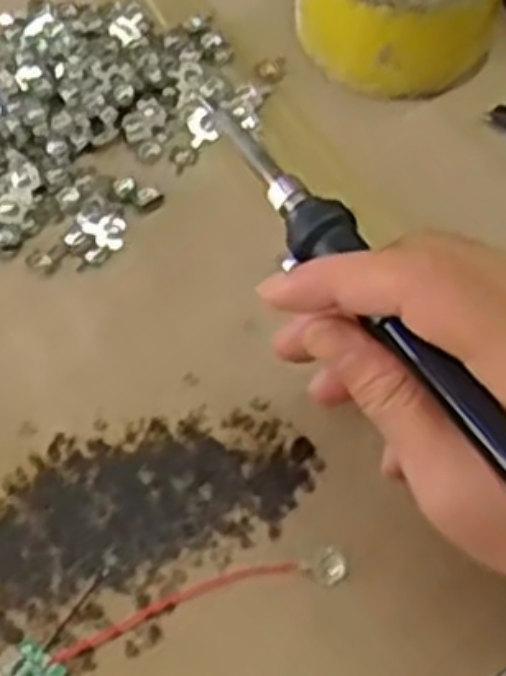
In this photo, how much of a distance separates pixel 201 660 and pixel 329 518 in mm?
64

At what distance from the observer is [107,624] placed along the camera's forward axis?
0.364m

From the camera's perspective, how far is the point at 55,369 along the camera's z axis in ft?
1.336

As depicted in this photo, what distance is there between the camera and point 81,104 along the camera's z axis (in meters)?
0.462

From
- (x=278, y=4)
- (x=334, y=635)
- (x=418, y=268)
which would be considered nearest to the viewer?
(x=418, y=268)

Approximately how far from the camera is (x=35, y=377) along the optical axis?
405 mm

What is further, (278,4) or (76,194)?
(278,4)

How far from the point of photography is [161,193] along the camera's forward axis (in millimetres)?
450

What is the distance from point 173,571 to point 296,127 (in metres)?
0.197

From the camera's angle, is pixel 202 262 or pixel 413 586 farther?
pixel 202 262

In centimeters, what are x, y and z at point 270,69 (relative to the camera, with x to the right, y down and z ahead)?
(0.7, -11.7, 48.7)

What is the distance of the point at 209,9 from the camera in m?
0.501

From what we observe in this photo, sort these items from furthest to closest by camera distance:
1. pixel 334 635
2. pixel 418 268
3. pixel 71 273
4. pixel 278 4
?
pixel 278 4
pixel 71 273
pixel 334 635
pixel 418 268

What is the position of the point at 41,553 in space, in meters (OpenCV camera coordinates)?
(-0.072, 0.073, 0.376)

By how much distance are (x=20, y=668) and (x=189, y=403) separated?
110 millimetres

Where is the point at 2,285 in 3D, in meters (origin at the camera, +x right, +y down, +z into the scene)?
(-0.097, -0.020, 0.425)

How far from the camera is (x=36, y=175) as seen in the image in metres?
0.449

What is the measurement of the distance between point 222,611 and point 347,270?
124 mm

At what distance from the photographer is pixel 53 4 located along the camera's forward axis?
502mm

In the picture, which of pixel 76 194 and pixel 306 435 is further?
pixel 76 194

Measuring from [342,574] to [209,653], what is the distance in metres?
0.051

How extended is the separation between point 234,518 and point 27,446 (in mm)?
78

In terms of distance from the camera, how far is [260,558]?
0.378 meters
